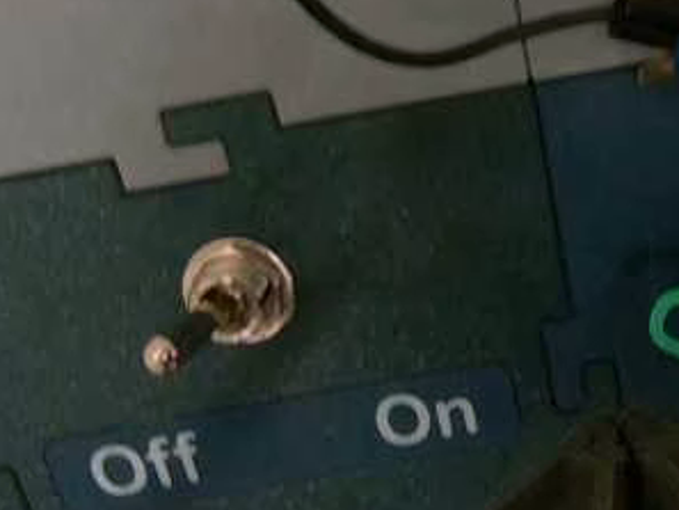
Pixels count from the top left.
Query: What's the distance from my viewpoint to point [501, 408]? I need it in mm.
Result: 160 millimetres.
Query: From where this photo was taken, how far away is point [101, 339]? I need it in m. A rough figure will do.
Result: 0.16 metres.
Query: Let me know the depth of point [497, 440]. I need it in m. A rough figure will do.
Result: 0.16 metres.
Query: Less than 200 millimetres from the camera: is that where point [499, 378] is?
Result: Yes.
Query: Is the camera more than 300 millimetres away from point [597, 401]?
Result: No.
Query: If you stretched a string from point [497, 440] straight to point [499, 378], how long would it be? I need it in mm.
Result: 11 millimetres.
